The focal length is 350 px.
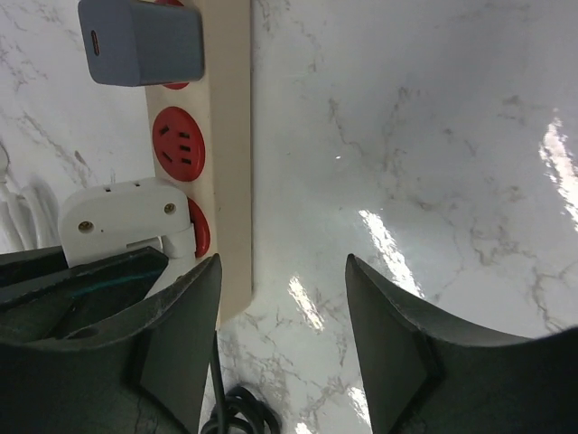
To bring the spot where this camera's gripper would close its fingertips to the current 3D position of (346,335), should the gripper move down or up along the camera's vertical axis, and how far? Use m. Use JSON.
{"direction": "down", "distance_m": 0.048}

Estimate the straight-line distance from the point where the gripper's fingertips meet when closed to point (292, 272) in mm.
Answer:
60

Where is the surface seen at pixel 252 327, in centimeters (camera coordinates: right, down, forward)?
(-2.4, 7.6, 24.3)

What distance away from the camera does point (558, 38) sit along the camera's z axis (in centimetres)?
11.5

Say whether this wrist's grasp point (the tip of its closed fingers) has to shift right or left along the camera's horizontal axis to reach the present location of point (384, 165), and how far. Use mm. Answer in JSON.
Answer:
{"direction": "right", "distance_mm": 45}

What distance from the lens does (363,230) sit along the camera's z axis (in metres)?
0.17

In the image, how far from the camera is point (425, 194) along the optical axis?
0.15 m

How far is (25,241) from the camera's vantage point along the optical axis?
312 millimetres

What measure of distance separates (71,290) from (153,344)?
0.09 meters

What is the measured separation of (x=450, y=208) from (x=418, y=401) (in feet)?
0.33

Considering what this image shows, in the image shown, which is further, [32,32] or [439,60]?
[32,32]

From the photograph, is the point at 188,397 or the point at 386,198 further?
the point at 386,198

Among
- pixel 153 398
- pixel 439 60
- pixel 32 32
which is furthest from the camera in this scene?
pixel 32 32

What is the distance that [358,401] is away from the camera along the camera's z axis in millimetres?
218

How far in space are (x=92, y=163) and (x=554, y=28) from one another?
0.28 meters

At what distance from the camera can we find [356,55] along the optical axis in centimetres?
14.8

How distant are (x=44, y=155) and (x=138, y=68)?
9.24 inches

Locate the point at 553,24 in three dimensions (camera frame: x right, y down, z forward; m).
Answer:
(0.087, -0.063, 0.114)

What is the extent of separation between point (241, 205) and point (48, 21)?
0.629ft

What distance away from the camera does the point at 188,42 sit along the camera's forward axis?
0.14m

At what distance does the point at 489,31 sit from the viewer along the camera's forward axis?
12.3 centimetres

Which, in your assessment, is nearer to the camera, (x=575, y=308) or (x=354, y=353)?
(x=575, y=308)

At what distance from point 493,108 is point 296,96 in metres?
0.08

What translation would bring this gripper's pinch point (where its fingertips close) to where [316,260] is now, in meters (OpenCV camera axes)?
(0.018, 0.003, 0.047)

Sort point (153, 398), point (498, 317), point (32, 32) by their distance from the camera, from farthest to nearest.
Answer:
point (32, 32), point (498, 317), point (153, 398)

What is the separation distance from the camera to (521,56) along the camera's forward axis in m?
0.12

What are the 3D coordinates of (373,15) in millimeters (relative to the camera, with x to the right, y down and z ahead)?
(34, -80, 139)
